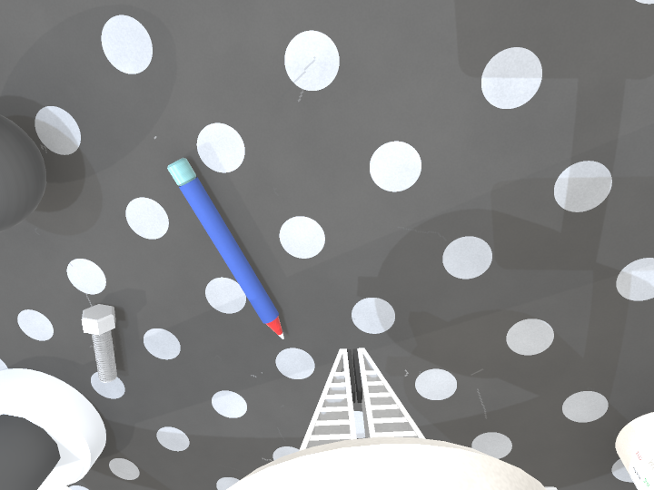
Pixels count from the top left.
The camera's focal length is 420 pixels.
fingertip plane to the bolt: 0.074 metres
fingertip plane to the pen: 0.071 metres
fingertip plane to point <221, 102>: 0.088 metres
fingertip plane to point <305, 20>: 0.085 metres
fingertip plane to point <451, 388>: 0.050 metres
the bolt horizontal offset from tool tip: 0.133 metres to the left
